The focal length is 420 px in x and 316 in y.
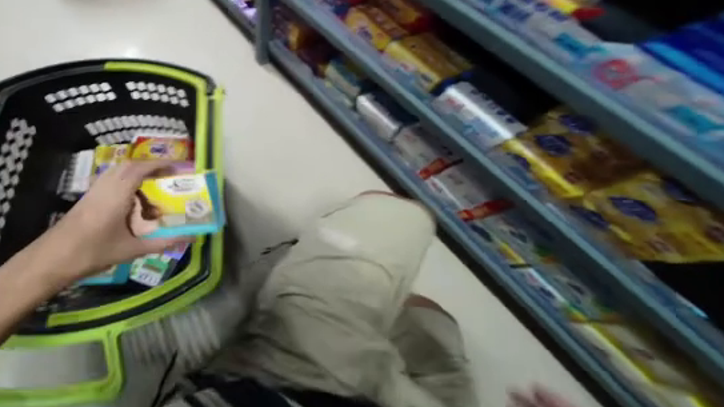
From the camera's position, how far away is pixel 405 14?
0.578 meters

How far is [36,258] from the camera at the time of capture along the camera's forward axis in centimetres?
30.8

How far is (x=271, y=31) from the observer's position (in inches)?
34.27

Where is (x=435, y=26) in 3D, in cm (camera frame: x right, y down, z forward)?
(11.6, -34.7, 60.1)

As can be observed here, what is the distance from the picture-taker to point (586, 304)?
80.0cm

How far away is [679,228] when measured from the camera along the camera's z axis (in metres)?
0.520

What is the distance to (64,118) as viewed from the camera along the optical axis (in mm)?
645

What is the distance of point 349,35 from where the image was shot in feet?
2.135

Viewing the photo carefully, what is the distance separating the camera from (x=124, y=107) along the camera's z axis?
685mm

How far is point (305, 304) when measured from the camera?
1.776 ft
